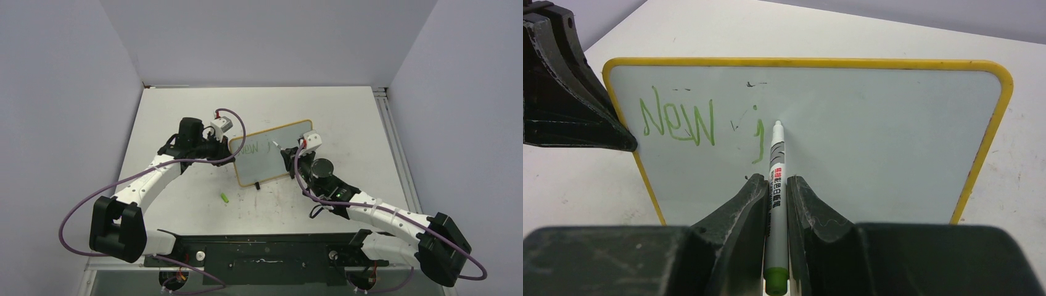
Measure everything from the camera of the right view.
which is nearer, the surface at [706, 115] or the surface at [934, 103] Answer: The surface at [934, 103].
How far does the surface at [632, 27] lie from the point of view of this shot? Round it. Answer: About 64 cm.
Which is nearer in depth, the grey marker at [776, 167] or the surface at [674, 159]? Answer: The grey marker at [776, 167].
whats closer to the camera the surface at [747, 236] or the surface at [817, 97] Answer: The surface at [747, 236].
For this image, determine the depth of the surface at [822, 220]. Round it. Answer: About 8 cm.
